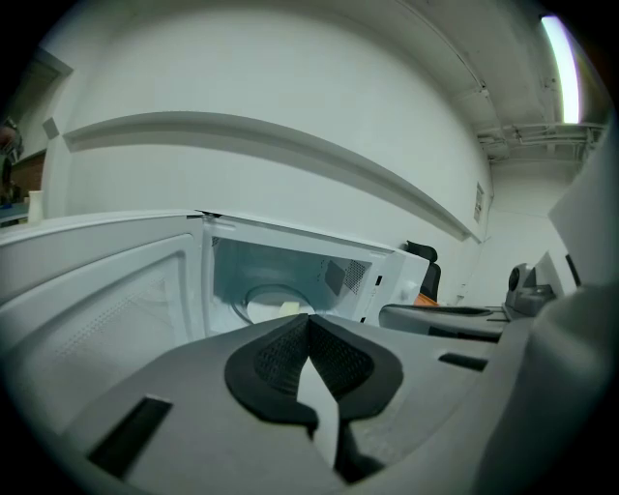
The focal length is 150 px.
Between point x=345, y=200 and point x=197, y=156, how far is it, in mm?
about 956 millimeters

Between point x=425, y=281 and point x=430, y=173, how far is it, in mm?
about 922 millimeters

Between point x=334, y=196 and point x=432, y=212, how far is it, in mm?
about 1149 millimeters

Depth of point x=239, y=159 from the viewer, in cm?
about 71.5 centimeters

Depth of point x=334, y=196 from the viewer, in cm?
about 91.3 centimeters

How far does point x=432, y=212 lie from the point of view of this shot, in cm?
about 121.1 centimeters

